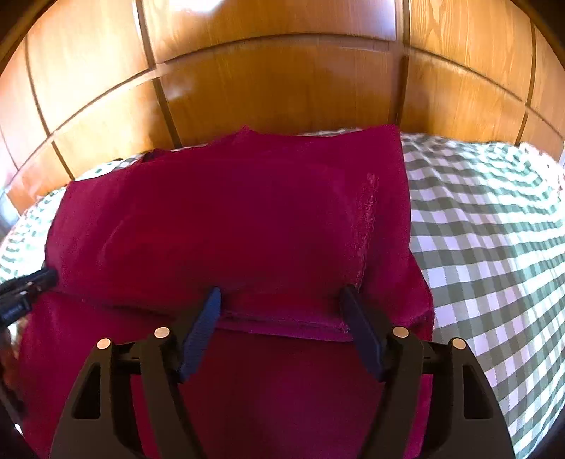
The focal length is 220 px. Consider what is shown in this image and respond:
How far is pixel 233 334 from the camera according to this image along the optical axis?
116 millimetres

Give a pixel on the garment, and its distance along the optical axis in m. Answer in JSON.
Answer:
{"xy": [230, 226], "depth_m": 0.130}

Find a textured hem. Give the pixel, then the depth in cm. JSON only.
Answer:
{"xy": [367, 219], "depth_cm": 12.5}

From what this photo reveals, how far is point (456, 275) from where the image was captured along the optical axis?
0.427 ft

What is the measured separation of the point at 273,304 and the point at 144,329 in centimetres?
8.9

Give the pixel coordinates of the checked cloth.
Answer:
[494, 226]

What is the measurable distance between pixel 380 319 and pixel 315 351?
46mm

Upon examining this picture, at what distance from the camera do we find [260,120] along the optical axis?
32.2 cm

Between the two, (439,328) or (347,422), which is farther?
(439,328)

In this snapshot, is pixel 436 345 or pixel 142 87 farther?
pixel 142 87

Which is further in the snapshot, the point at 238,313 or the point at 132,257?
the point at 132,257

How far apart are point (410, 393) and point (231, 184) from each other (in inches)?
5.99

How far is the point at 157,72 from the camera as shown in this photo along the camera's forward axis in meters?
0.238

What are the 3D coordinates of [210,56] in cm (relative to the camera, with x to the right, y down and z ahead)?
(-10.7, -27.2, 23.1)

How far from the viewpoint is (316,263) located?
0.114 meters

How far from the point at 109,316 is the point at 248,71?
345mm

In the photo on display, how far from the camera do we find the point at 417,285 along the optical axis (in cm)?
11.3

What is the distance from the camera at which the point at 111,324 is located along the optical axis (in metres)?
0.114

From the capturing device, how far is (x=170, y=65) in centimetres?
23.3

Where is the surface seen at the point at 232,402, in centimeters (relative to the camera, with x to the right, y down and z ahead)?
(-2.7, 8.9, 9.2)
